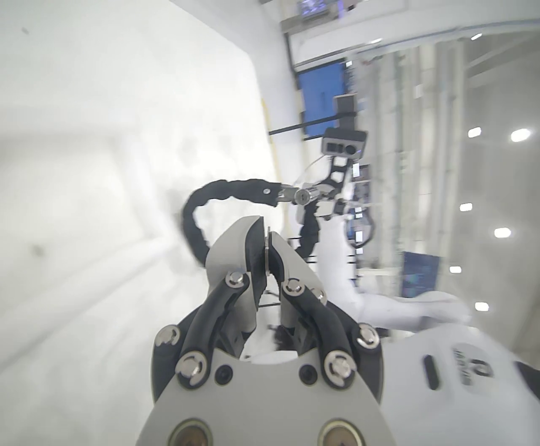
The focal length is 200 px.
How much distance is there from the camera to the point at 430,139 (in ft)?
13.033

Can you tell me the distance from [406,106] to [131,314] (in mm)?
5466

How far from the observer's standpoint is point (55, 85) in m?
0.177

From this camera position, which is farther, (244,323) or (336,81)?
(336,81)

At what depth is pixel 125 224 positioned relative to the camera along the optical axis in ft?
0.776

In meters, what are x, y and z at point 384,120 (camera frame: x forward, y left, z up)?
(4.195, -2.551, 2.372)

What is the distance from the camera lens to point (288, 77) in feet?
11.877

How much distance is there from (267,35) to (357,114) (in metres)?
1.936

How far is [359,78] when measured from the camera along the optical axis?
403.3 cm

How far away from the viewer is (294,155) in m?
3.942

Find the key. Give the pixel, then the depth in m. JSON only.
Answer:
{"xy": [268, 254], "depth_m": 0.123}

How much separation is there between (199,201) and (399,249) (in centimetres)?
595.3

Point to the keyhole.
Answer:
(302, 195)

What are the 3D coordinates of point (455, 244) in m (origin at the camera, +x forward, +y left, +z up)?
(4.266, -4.210, -0.300)

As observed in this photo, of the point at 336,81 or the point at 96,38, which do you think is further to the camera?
the point at 336,81

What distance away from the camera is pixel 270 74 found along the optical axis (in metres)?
2.846

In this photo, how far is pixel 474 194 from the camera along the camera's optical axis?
12.021ft

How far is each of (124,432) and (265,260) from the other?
29.8cm

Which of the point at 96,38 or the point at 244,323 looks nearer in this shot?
the point at 244,323
